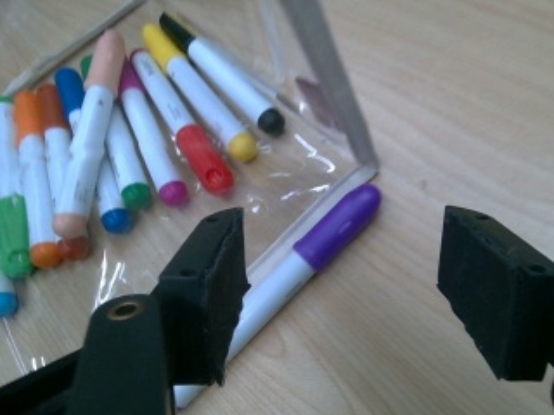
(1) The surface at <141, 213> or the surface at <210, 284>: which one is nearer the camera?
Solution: the surface at <210, 284>
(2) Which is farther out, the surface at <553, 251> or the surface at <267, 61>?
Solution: the surface at <267, 61>
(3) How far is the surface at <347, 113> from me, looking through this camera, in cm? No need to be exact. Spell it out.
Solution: fifteen centimetres
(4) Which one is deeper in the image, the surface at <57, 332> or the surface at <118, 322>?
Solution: the surface at <57, 332>
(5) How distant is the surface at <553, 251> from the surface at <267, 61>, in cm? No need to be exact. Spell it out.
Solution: nineteen centimetres
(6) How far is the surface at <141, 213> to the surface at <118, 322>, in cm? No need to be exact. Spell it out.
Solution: sixteen centimetres
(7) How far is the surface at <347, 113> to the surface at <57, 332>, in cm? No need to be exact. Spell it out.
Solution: eighteen centimetres
